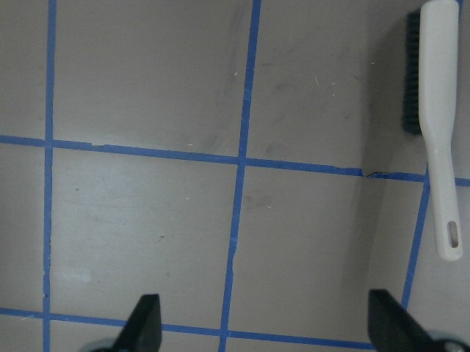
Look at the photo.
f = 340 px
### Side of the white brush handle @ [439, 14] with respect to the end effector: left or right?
right

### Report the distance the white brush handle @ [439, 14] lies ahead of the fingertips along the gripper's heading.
~8.3 inches

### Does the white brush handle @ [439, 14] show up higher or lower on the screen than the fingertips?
higher

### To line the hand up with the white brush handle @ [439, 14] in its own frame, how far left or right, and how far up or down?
right by 7.9 inches, up by 8.2 inches

